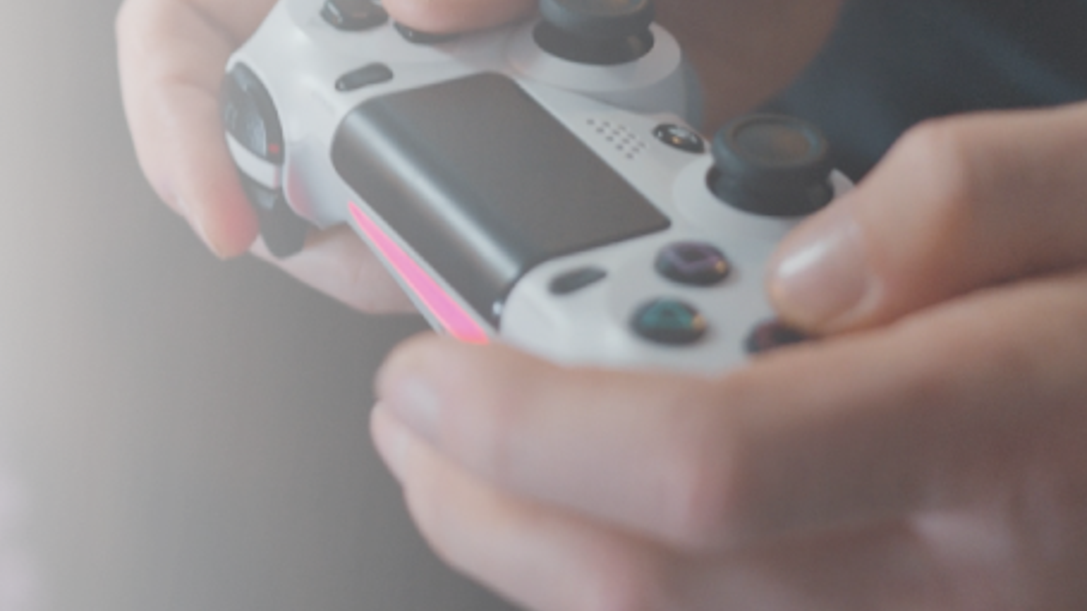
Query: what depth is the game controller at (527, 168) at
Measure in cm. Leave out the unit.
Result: 44
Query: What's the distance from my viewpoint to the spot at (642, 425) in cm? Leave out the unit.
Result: 35
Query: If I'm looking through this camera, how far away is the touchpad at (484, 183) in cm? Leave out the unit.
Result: 43
